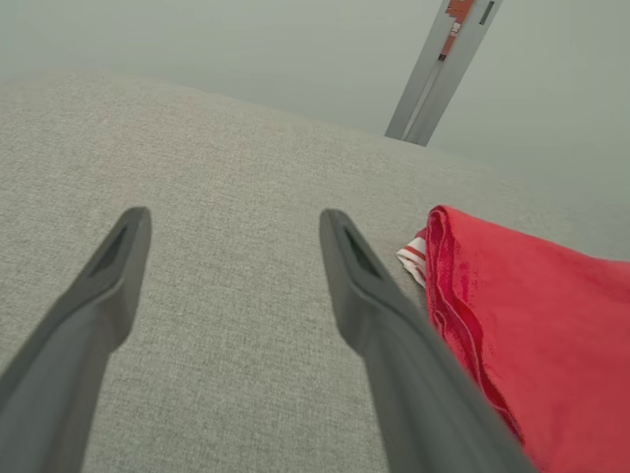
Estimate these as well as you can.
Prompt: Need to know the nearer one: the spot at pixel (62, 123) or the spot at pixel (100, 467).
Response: The spot at pixel (100, 467).

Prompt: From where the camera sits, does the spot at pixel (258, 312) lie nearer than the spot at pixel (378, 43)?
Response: Yes.

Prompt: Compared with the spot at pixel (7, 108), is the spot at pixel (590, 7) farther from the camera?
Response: Yes.

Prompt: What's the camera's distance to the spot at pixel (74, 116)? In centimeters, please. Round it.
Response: Approx. 32 cm.

